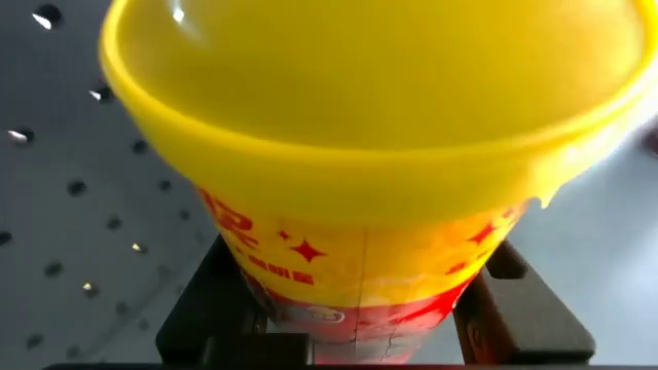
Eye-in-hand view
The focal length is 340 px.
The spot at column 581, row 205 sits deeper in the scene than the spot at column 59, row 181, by 14cm.
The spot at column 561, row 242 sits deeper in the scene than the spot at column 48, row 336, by 9cm.
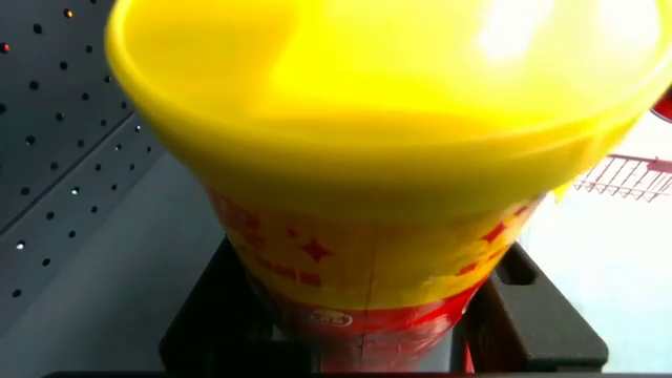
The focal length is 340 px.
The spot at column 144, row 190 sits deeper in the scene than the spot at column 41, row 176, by 7cm.
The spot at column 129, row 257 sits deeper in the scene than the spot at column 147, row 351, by 5cm.
